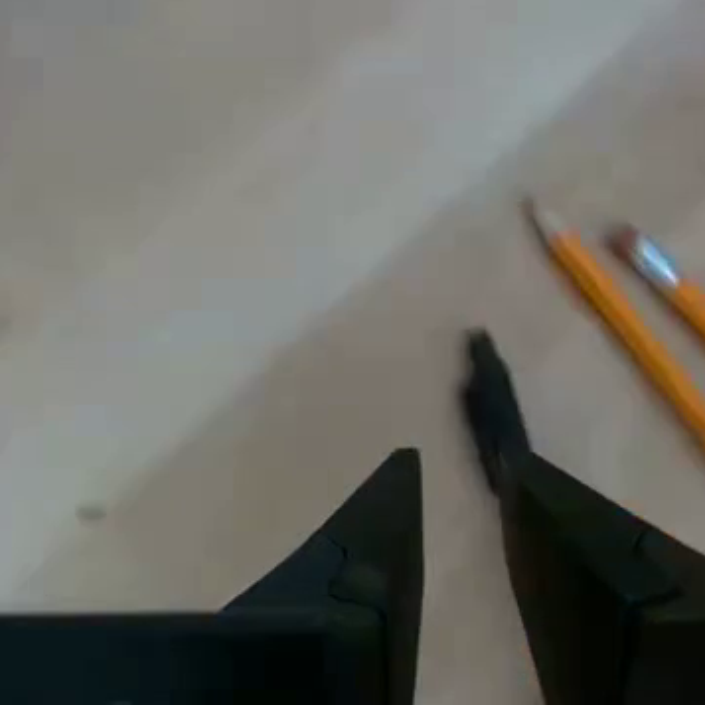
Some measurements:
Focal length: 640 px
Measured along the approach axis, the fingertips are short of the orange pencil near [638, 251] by 7.9 cm.
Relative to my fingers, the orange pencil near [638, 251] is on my right.
